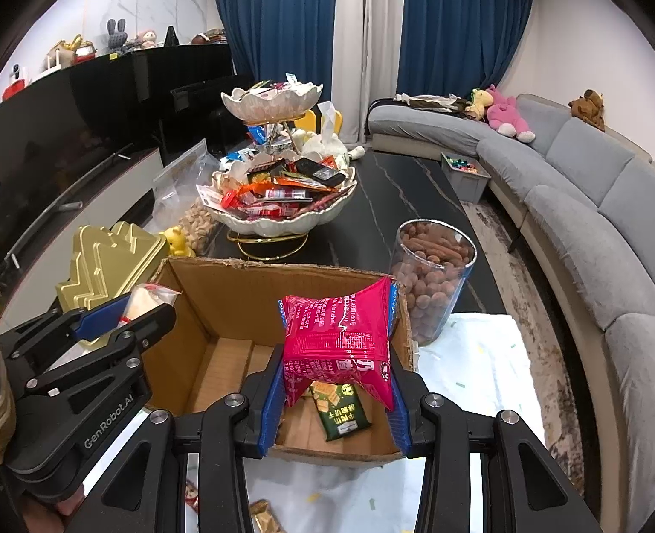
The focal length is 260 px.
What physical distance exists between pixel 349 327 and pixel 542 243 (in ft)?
3.80

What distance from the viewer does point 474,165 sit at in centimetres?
145.2

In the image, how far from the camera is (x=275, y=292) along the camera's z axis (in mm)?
251

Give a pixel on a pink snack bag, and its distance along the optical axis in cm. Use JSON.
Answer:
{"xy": [338, 332], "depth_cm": 9.5}

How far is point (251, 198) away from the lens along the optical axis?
16.90 inches

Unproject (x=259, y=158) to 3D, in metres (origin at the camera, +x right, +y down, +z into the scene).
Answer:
(-0.152, -0.243, 0.542)

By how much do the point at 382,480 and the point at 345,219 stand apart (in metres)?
0.48

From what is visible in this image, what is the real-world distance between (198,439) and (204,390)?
26.5 centimetres

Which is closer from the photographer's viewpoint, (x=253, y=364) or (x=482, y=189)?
(x=253, y=364)

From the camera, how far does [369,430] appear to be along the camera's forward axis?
0.25m

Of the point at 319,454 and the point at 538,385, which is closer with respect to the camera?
the point at 319,454

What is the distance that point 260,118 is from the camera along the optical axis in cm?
41.0

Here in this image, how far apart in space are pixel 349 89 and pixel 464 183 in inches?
54.08

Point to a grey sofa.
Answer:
(586, 190)

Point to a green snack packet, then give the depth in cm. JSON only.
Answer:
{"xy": [340, 405], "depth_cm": 24.9}

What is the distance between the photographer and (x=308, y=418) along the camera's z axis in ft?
0.85

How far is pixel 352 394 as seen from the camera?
258 millimetres

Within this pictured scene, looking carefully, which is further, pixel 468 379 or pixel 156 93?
pixel 156 93

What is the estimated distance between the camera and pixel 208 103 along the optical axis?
1.49 metres

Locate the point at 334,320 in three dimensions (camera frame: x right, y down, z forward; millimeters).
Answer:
(3, 21, 99)
